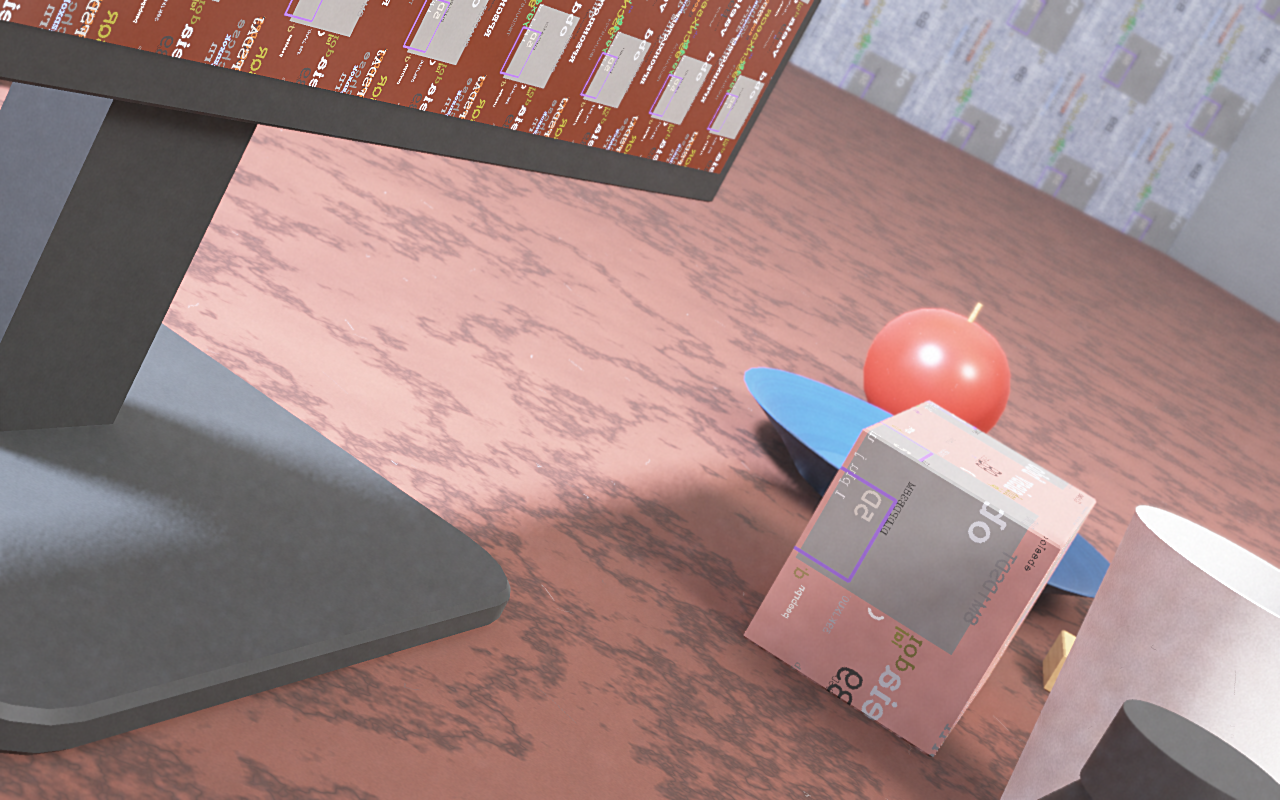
[INFO] the box at x=918, y=571 range from camera (meters): 0.60
[INFO] estimated depth of pixel x=682, y=39 (meters): 0.63
[INFO] depth reading for pixel x=42, y=636 (meters): 0.38
[INFO] d_depth(pixel x=883, y=404, pixel x=568, y=606) (meters): 0.46
[INFO] pixel x=870, y=71 depth from viewpoint (meters): 4.50
[INFO] distant one of pixel x=481, y=424, pixel x=573, y=205: pixel x=573, y=205
